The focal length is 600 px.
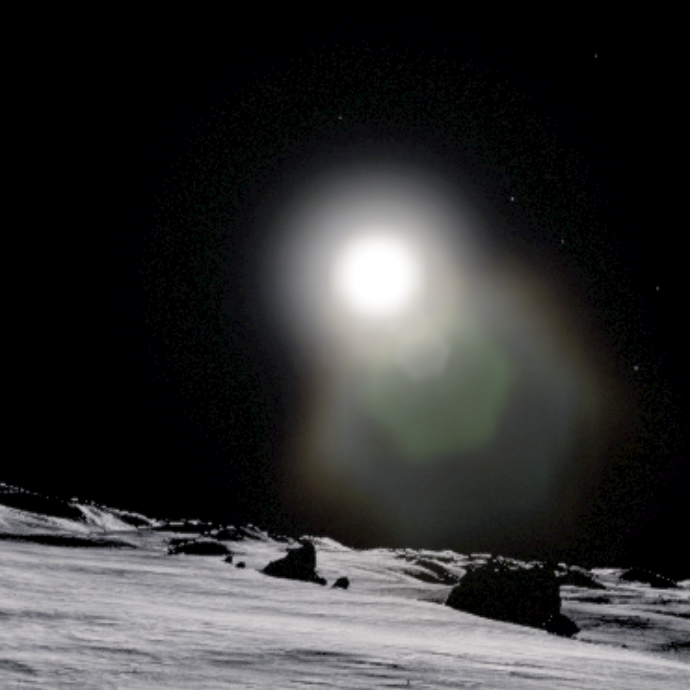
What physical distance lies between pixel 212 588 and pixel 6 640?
41.9m

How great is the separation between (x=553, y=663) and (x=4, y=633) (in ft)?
54.4

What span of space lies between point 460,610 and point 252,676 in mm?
52480

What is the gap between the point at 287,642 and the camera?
1942cm

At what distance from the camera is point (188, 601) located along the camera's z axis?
39.7 meters

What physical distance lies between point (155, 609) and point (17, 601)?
20.0ft

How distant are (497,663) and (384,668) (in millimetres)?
4976

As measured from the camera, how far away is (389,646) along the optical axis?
2012 cm

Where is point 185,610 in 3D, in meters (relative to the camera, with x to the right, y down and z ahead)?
(-7.91, 14.07, 32.04)

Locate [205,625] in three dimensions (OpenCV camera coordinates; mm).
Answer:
(-5272, 11401, 24518)

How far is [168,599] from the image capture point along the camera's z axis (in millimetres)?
39762

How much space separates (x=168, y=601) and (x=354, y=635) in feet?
60.3

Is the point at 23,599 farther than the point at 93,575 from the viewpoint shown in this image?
No

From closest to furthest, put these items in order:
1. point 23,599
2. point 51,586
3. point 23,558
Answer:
point 23,599 → point 51,586 → point 23,558

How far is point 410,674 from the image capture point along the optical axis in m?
14.0

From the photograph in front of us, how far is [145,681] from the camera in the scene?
37.0 feet

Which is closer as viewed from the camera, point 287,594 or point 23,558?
point 287,594

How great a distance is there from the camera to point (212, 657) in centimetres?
1521

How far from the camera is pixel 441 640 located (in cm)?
2512

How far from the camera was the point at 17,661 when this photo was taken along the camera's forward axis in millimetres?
12847

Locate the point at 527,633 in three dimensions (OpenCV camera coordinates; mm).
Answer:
(12156, 19220, 37647)

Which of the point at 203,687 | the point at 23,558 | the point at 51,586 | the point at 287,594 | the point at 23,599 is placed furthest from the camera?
the point at 23,558

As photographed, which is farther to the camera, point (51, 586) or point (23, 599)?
point (51, 586)
